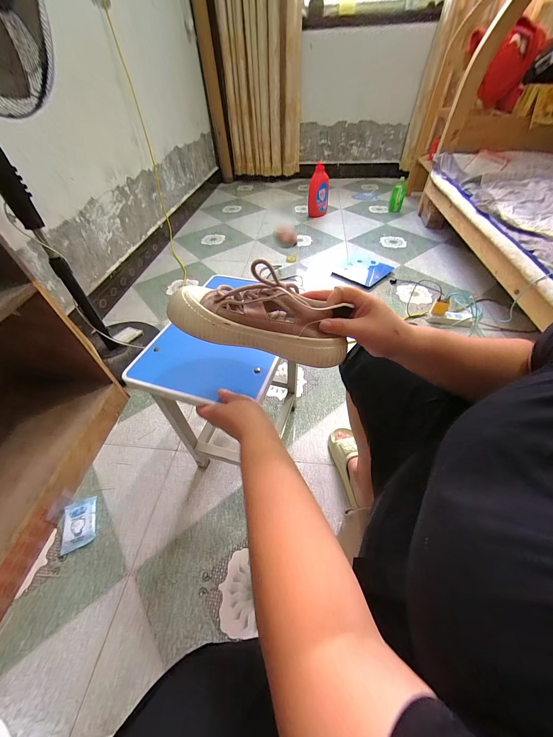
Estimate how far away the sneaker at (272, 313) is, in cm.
32.6
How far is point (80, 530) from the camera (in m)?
0.666
